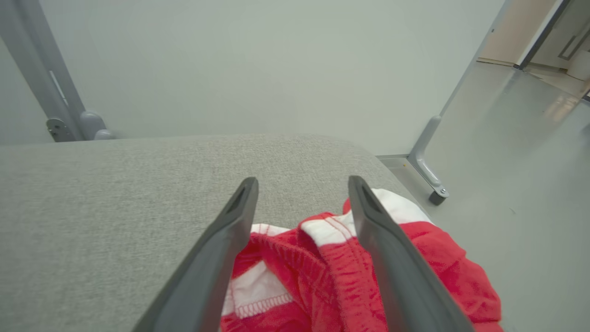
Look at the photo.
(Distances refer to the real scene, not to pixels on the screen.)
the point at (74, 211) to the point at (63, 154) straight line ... 7.3 cm
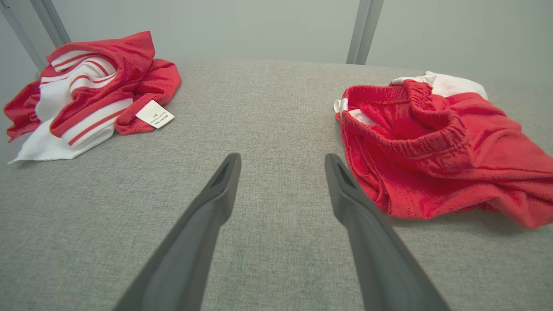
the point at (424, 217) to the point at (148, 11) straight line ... 77.8 cm
